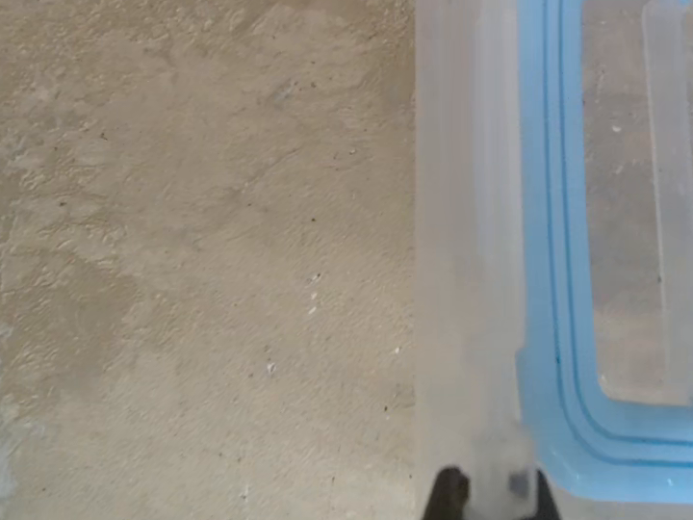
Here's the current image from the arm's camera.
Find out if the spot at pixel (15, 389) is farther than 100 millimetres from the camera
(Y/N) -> Y
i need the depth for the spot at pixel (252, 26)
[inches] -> 9.1 inches
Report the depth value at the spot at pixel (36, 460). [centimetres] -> 24.3 centimetres
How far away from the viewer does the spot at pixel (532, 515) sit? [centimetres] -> 8.5 centimetres
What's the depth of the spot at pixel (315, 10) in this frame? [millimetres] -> 227 millimetres
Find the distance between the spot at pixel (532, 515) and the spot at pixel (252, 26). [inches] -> 7.5 inches
